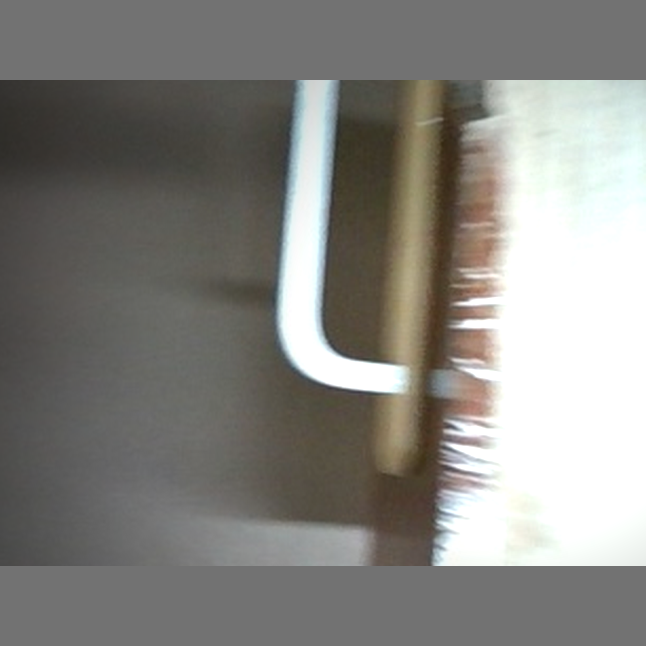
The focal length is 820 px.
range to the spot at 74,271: 13.5 inches
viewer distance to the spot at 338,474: 14.3 inches
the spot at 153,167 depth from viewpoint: 13.9 inches
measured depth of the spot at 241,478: 13.9 inches
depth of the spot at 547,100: 10.5 inches
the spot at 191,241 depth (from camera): 14.0 inches
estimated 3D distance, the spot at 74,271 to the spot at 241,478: 4.5 inches
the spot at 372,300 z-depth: 14.6 inches
